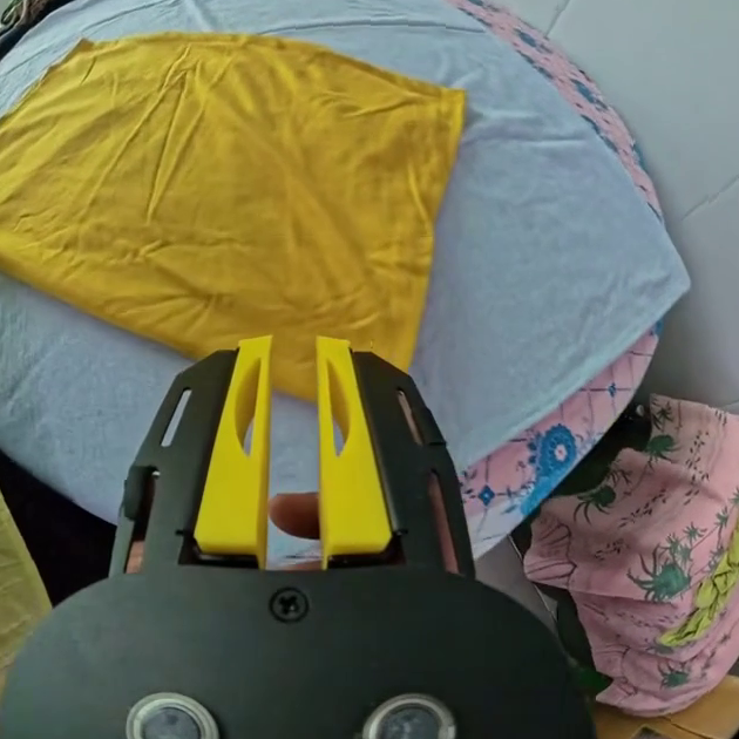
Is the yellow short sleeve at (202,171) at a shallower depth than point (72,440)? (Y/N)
N
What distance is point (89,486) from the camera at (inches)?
It's roughly 7.1 in from the lens.
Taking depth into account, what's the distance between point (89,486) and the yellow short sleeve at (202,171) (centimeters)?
~29.3 cm
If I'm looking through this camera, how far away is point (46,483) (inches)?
Point (46,483) sits about 6.7 in away.
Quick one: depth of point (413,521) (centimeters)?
6.7 cm.
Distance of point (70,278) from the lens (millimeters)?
Depth: 194 mm.
